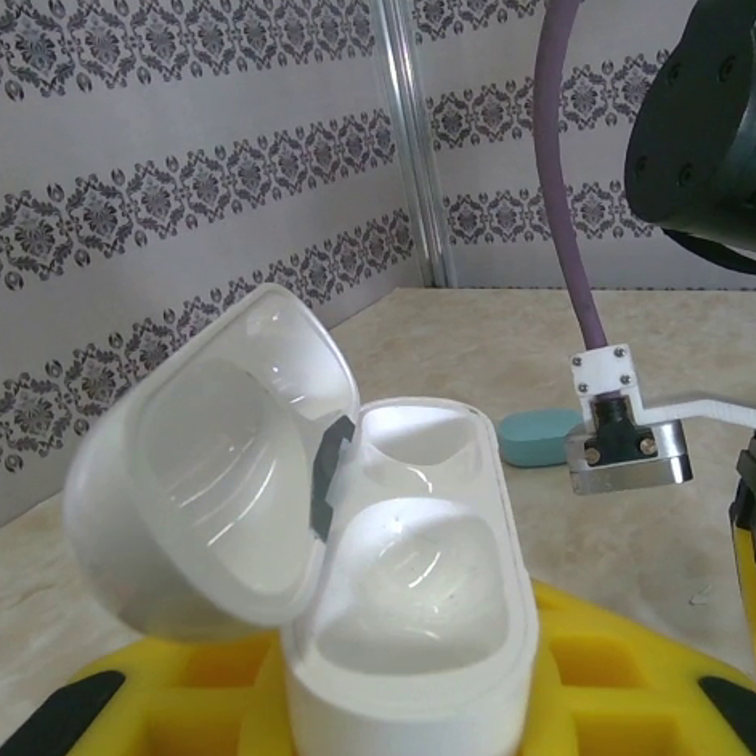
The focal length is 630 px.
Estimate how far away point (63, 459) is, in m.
0.535
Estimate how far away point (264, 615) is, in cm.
5.3
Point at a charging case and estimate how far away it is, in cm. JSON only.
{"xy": [244, 501], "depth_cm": 6.1}
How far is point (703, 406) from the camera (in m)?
0.202
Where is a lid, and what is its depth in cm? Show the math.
Location: (198, 512)
Edge pixels: (143, 381), (315, 587)
Size in the image = sqrt((315 - 143)^2 + (587 - 381)^2) = 268 px
Real size: about 2.5 cm
Depth = focal length * real size / size in the image = 630 * 2.5 / 268 = 5.9 cm
